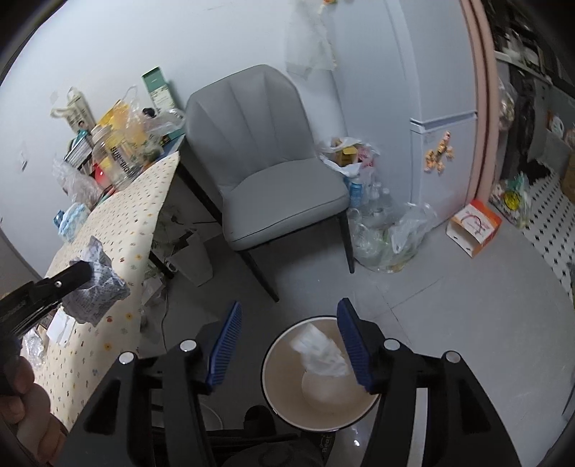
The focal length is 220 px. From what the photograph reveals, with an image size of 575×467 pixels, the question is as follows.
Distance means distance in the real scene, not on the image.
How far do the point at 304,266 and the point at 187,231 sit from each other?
2.249 feet

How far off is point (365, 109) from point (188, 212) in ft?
3.472

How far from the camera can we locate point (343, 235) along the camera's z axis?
31.34 inches

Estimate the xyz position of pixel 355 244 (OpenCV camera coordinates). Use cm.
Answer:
(27.3, -0.7, 85.8)

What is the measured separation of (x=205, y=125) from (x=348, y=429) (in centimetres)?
113.4

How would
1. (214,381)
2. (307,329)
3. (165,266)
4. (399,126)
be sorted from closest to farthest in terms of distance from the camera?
(214,381) → (307,329) → (399,126) → (165,266)

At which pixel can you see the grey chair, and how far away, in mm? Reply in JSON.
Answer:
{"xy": [266, 158], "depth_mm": 904}

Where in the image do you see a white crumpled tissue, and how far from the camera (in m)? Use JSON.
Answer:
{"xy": [321, 354], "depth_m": 0.388}

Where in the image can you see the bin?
[320, 380]

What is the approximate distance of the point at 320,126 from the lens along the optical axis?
101.6cm

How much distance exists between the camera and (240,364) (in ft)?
2.734

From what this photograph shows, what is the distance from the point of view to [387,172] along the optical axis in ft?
2.945

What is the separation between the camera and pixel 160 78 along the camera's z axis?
595mm

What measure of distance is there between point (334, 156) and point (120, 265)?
3.253 feet

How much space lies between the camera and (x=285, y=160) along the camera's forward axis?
0.912 meters

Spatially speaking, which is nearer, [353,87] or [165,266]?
[353,87]

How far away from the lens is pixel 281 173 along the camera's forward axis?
2.763 feet

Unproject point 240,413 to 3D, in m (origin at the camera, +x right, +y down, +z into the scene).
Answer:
(-0.187, 0.666, 0.679)

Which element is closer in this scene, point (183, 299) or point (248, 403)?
point (248, 403)

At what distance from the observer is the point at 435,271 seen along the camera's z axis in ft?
2.676
